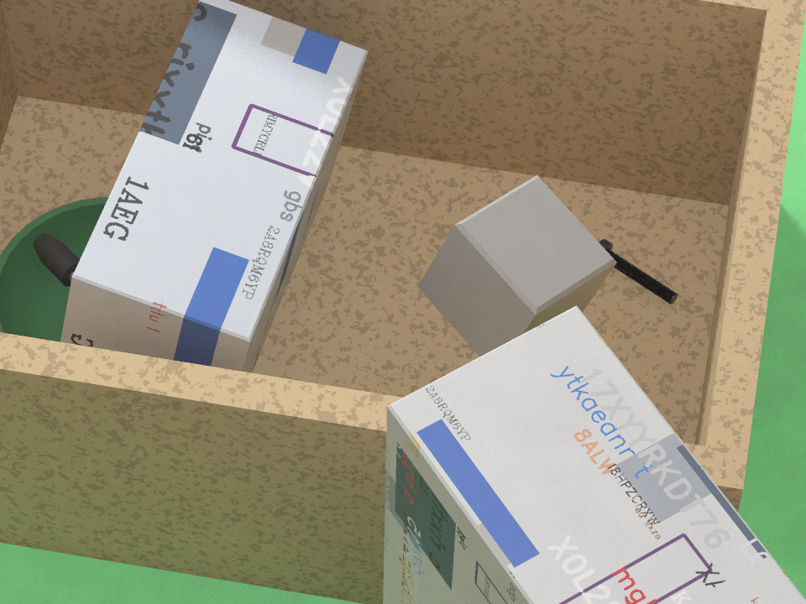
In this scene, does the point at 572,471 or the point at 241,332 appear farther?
the point at 241,332

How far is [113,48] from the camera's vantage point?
3.467ft

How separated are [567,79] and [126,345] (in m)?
0.196

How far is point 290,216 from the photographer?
0.948m

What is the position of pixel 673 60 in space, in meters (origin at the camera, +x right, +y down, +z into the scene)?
(0.095, -0.085, 1.004)

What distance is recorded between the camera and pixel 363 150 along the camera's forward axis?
108.2 centimetres

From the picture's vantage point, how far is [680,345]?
103.7cm

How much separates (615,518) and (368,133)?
35.6 cm

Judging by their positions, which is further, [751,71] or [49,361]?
[751,71]

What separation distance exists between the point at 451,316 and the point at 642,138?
134mm

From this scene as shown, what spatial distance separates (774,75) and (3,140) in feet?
0.994

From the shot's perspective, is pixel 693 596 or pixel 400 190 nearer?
pixel 693 596

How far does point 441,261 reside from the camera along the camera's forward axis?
0.943 meters

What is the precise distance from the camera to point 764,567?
0.738 m

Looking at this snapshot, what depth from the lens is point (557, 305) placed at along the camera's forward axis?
36.68 inches

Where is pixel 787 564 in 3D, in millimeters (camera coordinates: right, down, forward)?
(133, 91, 993)

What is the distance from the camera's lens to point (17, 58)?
107.3 cm
